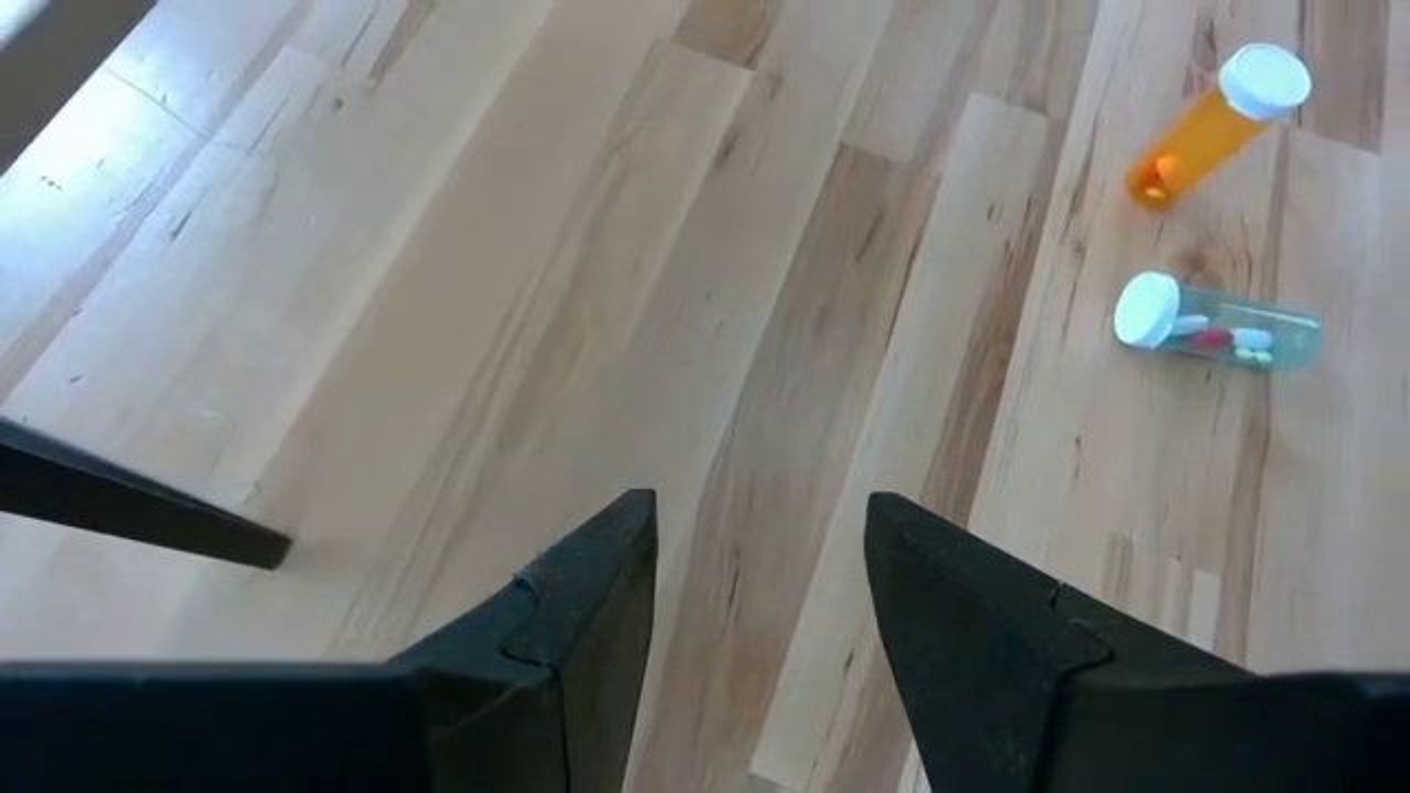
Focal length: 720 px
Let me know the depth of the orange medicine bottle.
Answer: About 23.2 cm.
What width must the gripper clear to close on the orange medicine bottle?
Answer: About 2.3 cm.
